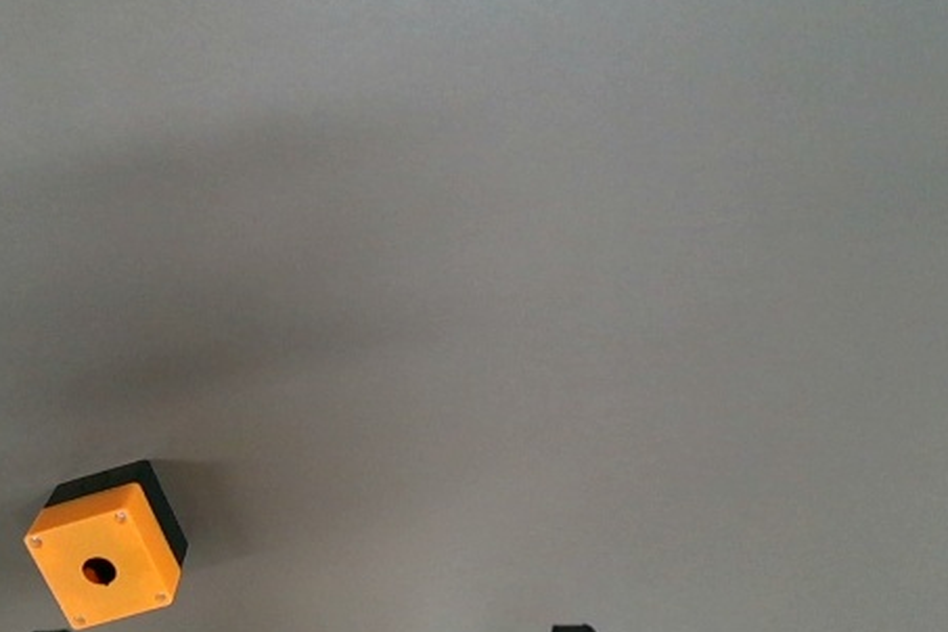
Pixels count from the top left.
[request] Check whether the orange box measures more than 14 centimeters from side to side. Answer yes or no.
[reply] no
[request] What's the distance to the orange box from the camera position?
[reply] approximately 51.2 centimeters
